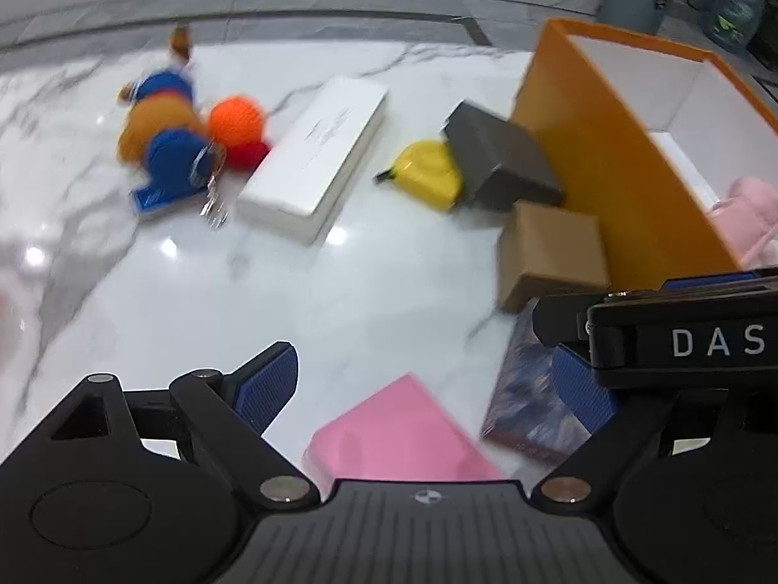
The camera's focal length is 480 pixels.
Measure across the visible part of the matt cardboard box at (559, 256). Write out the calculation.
True size ≈ 6.8 cm
Edges: (498, 256), (605, 256)
Apparent size = 605 − 498 = 107 px
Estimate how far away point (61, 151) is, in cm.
30.2
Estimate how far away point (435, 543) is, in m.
0.050
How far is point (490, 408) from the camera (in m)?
0.249
